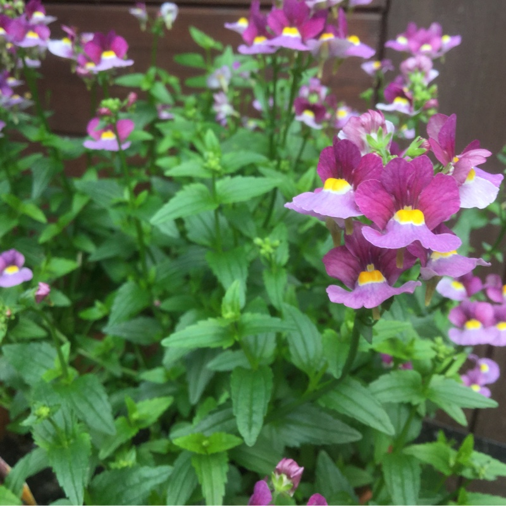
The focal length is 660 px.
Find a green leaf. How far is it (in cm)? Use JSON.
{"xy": [312, 428], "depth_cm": 19.2}
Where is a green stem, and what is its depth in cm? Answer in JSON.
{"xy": [326, 385], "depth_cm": 18.0}
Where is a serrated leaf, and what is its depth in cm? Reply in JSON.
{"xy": [250, 400], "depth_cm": 17.7}
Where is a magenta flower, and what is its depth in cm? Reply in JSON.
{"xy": [409, 205], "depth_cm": 14.0}
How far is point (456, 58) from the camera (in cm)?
26.2
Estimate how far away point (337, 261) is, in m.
0.150
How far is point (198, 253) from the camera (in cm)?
22.6
